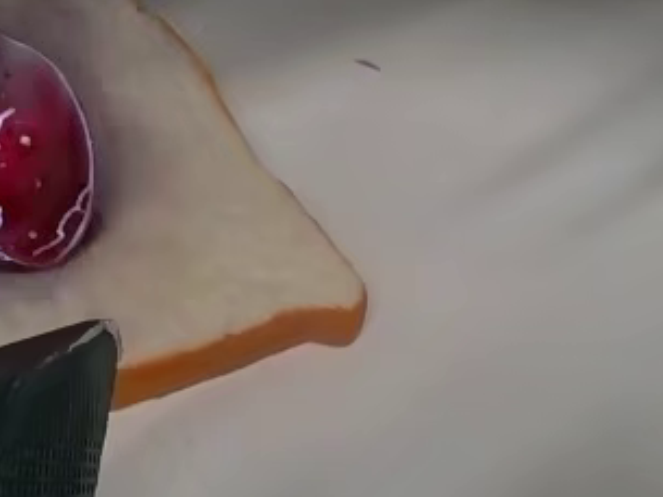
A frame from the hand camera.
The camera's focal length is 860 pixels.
depth at pixel (485, 205) (millimetres) ... 201
3D dist pixel (264, 281) to pixel (46, 37) (millimetres) ... 84
farther from lens, pixel (344, 109) or pixel (264, 281) ... pixel (344, 109)
measured depth of pixel (274, 270) (millimetres) ... 167
estimated 3D distance, pixel (344, 109) to pixel (485, 205) (millimetres) ... 44
